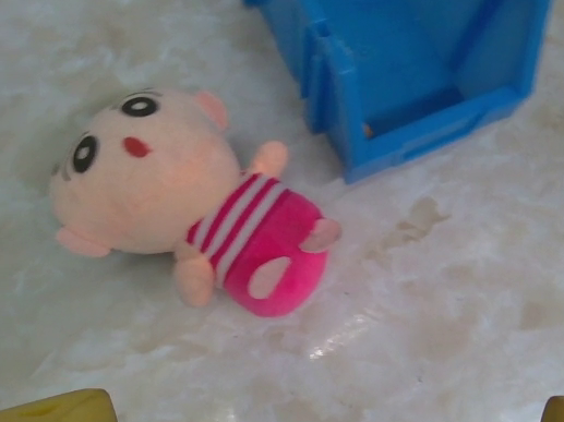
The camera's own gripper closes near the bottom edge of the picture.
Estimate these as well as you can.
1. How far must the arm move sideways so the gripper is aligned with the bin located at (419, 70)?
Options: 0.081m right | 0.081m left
0.081m right
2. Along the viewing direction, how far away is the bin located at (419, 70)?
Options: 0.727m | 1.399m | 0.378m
0.378m
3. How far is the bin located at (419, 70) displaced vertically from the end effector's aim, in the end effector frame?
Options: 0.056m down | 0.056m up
0.056m up
